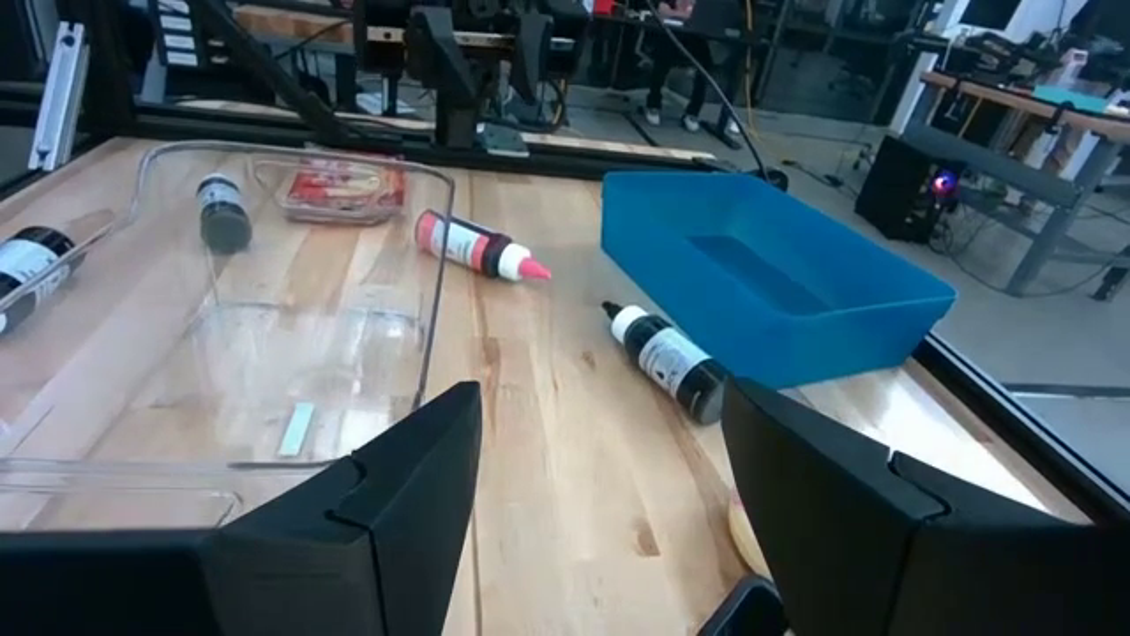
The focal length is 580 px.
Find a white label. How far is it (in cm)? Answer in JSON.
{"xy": [668, 355], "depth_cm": 36.3}
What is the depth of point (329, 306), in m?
0.401
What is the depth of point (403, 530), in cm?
6.6
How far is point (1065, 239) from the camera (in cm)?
299.4
